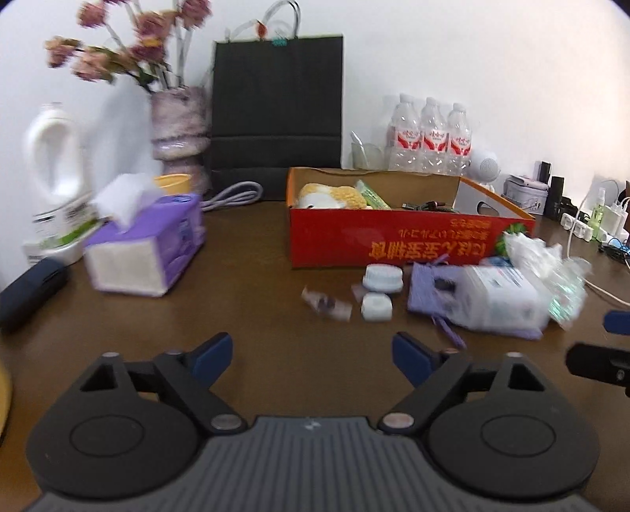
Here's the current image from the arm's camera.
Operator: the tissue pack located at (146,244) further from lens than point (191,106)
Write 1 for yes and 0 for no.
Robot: 0
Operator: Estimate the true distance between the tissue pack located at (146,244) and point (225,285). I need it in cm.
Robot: ~9.2 cm
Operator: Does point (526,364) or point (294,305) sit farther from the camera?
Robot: point (294,305)
